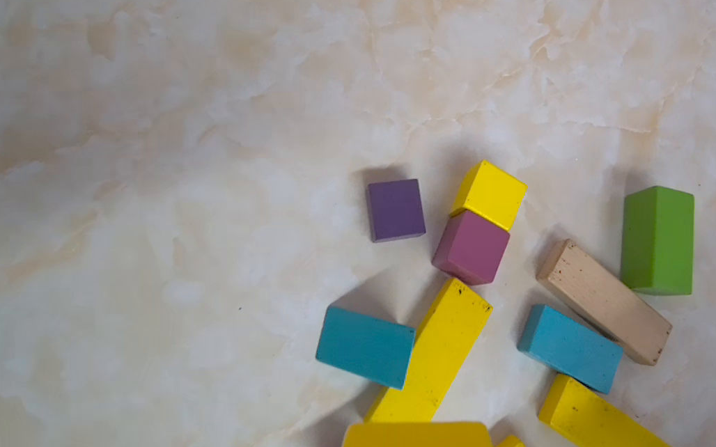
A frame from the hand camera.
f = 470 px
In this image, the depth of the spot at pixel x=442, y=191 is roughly 28.6 centimeters.
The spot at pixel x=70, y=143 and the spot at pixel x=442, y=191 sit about 20.1 centimeters from each other.
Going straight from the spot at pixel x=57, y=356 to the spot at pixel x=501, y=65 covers 29.5 centimeters.
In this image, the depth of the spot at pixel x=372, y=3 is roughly 29.9 centimeters.
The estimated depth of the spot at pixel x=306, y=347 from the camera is 25.9 centimeters.
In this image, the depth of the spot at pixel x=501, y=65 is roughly 30.6 centimeters.
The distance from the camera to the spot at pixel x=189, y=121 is 27.1 centimeters.
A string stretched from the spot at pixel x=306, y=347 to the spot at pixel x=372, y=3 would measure 20.0 centimeters.
